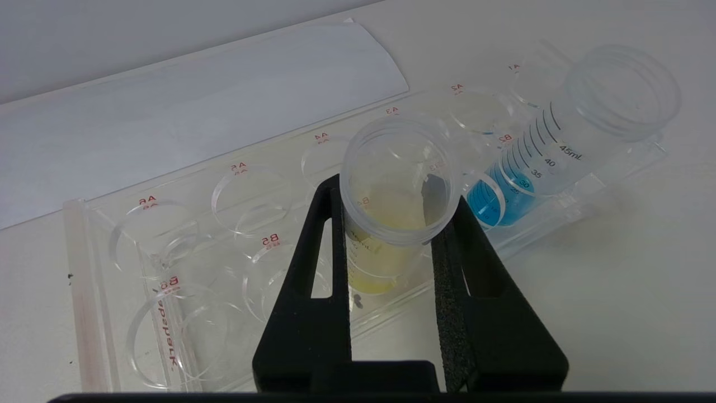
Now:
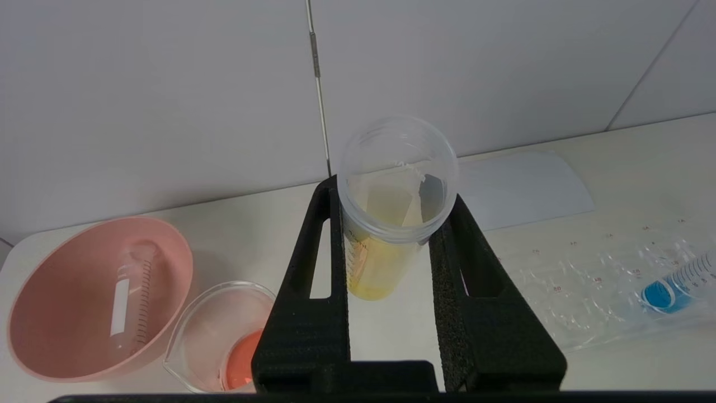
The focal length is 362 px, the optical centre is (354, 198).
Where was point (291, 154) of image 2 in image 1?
out of view
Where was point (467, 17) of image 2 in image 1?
out of view
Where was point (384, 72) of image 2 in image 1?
out of view
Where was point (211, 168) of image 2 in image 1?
out of view
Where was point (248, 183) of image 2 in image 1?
out of view
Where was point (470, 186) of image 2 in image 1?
[237, 81]
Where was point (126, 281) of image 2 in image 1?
out of view
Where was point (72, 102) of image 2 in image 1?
out of view
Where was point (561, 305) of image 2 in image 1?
hidden
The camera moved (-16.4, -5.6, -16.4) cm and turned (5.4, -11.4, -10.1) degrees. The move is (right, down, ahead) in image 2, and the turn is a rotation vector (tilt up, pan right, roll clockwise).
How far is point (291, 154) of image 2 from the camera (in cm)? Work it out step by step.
Same point in image 1: out of view, so can't triangulate
Depth ≈ 42.8 cm
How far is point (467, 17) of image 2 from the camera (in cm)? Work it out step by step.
Same point in image 1: out of view, so can't triangulate
Depth ≈ 33.8 cm
